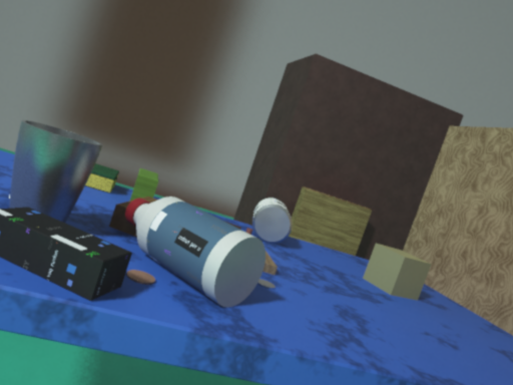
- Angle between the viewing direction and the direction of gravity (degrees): 85
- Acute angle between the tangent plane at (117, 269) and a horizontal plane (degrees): 90
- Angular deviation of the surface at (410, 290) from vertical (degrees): 0
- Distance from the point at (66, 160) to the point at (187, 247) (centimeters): 13.6
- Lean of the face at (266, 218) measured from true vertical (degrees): 0
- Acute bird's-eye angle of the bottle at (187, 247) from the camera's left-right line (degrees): 37
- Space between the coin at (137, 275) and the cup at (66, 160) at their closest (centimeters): 9.4
